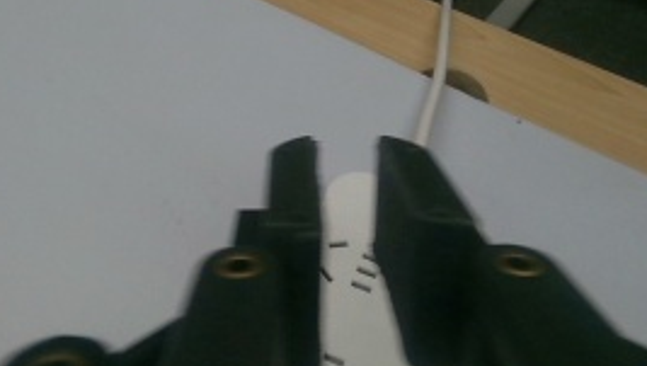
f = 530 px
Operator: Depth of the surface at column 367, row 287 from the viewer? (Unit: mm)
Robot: approx. 201 mm
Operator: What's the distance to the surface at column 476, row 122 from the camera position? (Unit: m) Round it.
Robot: approx. 0.30 m
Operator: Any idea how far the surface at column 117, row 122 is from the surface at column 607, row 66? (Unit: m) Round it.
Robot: approx. 1.41 m
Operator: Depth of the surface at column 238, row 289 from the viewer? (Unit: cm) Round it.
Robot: approx. 6 cm
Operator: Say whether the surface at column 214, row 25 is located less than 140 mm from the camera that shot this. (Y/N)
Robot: N
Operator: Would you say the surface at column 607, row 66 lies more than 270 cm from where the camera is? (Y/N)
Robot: N
